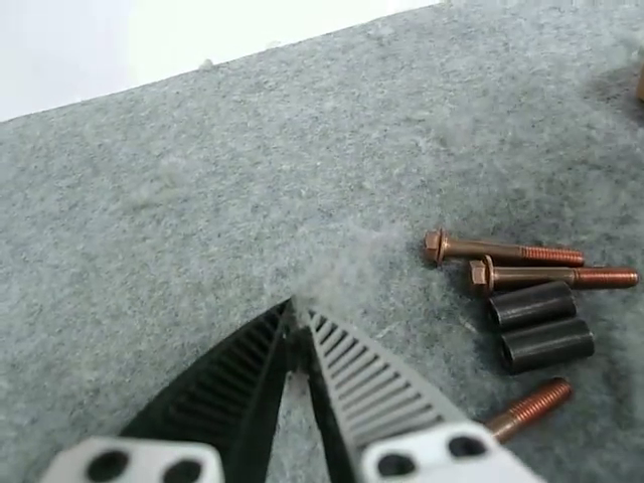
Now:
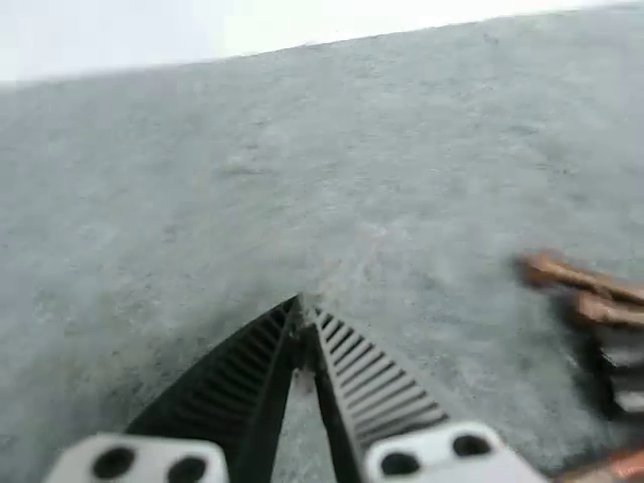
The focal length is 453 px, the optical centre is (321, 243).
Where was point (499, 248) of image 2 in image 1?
[399, 235]
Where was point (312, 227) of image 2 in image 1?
[224, 247]
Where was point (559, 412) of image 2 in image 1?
[467, 377]
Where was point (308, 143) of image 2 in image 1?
[212, 165]
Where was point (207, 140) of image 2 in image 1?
[111, 178]
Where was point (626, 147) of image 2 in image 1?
[502, 121]
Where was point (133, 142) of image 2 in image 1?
[35, 193]
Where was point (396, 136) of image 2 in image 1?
[296, 144]
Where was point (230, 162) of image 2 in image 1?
[137, 197]
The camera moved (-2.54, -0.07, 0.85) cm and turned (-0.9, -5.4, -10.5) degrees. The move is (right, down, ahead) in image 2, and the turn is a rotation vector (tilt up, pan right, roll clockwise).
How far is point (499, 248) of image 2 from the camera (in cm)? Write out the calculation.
In image 1: (399, 235)
Lens distortion: small
Without the rotation = (399, 235) rotated by (0.9, 5.4, 10.5) degrees = (444, 246)
Disparity in x = 444 - 499 = -55 px
Pixels from centre = 444 - 321 = 123 px
Depth = (focal length · move right - pixels from centre · move ahead) / disparity = (453 · (-2.54) - 123 · 0.85) / (-55) = (-1150.62 - 104.55) / (-55) = -1255.17 / (-55) = 22.8 cm
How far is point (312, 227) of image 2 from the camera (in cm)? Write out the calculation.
In image 1: (224, 247)
Lens distortion: small
Without the rotation = (224, 247) rotated by (0.9, 5.4, 10.5) degrees = (269, 226)
Disparity in x = 269 - 312 = -43 px
Pixels from centre = 269 - 321 = -52 px
Depth = (focal length · move right - pixels from centre · move ahead) / disparity = (453 · (-2.54) - (-52) · 0.85) / (-43) = (-1150.62 - (-44.2)) / (-43) = -1106.42 / (-43) = 25.7 cm
